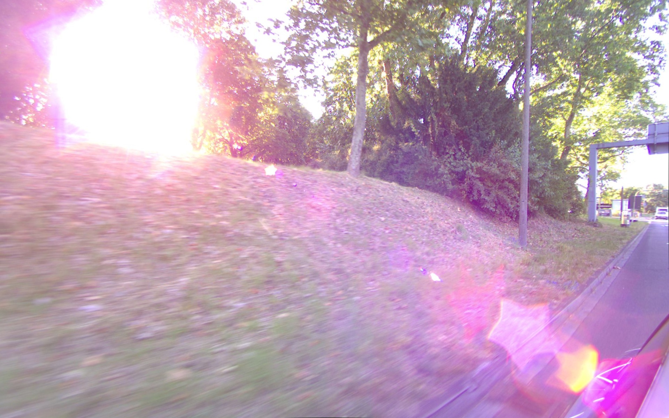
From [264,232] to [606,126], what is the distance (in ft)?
120

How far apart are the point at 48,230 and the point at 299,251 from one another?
3426 mm

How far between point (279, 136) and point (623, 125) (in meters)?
33.3

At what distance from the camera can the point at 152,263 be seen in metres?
4.41

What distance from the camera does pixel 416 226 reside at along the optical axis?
29.9ft

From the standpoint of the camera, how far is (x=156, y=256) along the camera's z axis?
4.61m

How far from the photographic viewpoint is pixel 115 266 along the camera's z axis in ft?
13.5

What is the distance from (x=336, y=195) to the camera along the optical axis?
919 centimetres

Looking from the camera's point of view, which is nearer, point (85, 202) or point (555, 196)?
point (85, 202)

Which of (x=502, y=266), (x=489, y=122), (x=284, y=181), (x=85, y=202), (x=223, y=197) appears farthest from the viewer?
(x=489, y=122)

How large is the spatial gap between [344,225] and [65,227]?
4.90 metres

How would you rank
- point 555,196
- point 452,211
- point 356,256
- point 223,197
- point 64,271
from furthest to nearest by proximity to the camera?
1. point 555,196
2. point 452,211
3. point 223,197
4. point 356,256
5. point 64,271

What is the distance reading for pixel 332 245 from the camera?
6489mm

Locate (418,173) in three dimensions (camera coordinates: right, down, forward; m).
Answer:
(3.83, -1.30, 14.99)

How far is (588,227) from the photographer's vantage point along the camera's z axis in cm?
2039

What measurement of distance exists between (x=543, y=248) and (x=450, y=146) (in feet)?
20.9

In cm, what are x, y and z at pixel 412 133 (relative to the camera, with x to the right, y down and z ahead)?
(411, -344, 1729)

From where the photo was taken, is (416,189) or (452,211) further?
(416,189)

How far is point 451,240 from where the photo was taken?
9.28 metres

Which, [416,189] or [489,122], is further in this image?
[489,122]

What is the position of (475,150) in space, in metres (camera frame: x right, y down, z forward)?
(5.90, -2.13, 14.05)

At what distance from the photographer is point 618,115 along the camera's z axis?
112 feet

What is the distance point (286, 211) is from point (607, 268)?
728 cm
